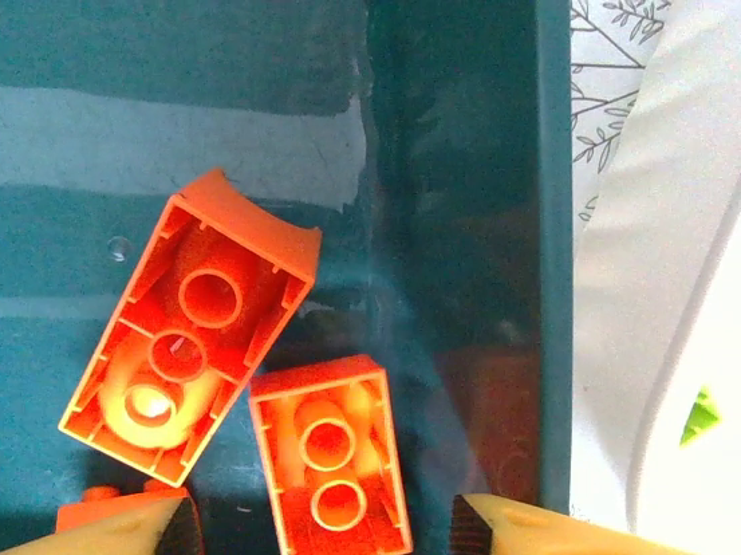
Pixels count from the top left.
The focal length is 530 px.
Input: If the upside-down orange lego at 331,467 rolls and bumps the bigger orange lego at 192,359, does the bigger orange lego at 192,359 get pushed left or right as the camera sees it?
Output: Left.
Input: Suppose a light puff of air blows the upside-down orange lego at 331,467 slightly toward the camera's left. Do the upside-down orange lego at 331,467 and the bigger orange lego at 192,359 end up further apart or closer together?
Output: Closer together.
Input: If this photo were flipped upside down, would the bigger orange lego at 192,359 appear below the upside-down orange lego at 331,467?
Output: Yes.
